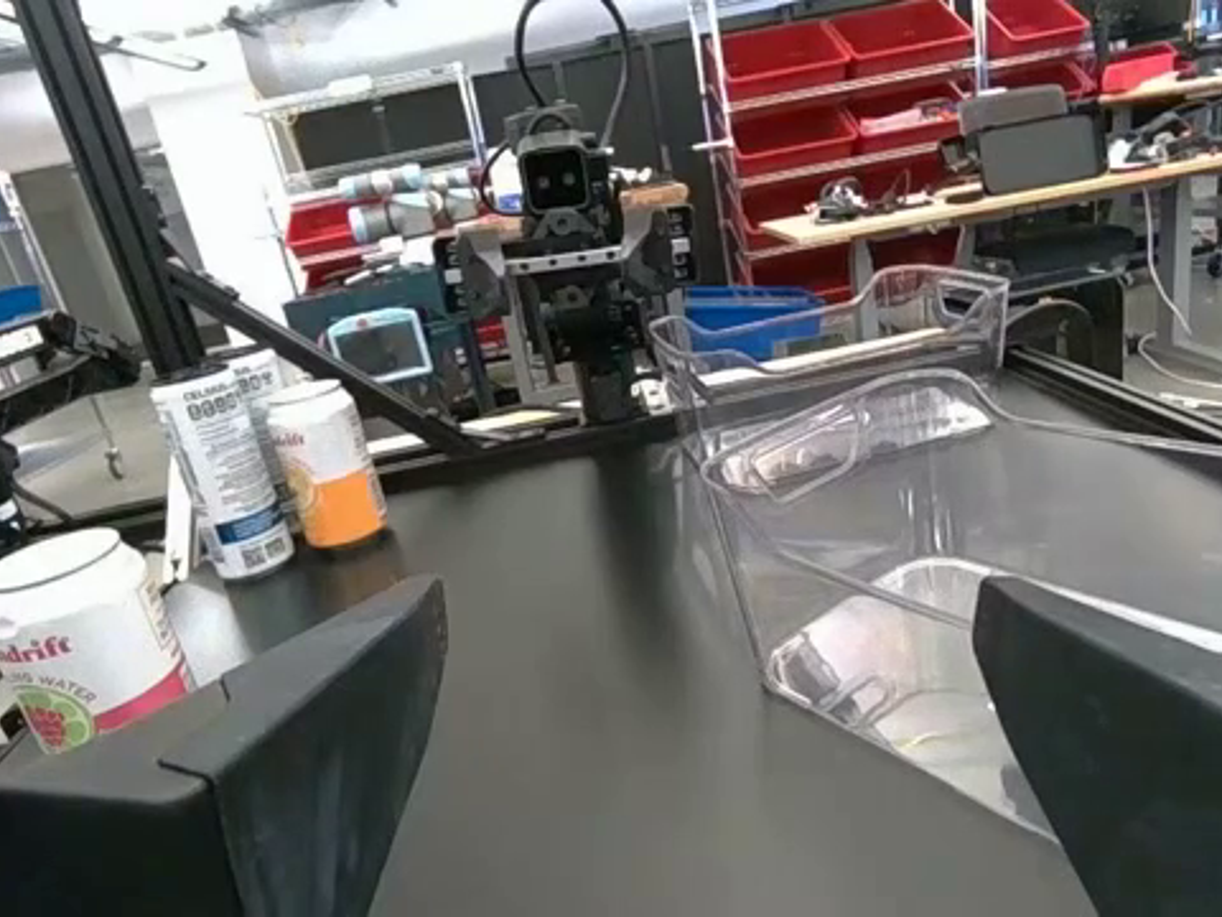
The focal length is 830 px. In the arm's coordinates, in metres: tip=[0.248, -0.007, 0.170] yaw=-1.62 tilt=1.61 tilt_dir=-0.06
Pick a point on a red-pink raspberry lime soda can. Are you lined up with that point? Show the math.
Red-pink raspberry lime soda can: at (75, 615)
Going straight down, the gripper lands: below the picture
Offset right in the picture ≈ -0.256 m
Offset up in the picture ≈ 0.200 m
Picture right, in the arm's axes = (cos(yaw), sin(yaw)) = (cos(-1.62), sin(-1.62)) = (-0.049, -0.999)
Picture up, in the arm's axes = (-sin(yaw), cos(yaw)) = (0.999, -0.049)
Move = offset right × picture right + offset up × picture up = -0.256 × (-0.049, -0.999) + 0.200 × (0.999, -0.049) = (0.212, 0.246) m
Target = tip + move = (0.248, -0.007) + (0.212, 0.246) = (0.460, 0.239) m
Distance to move = √(0.212² + 0.246²) = 0.325 m
Lined up (within 0.02 m)? 0.325 ≥ 0.02, so no
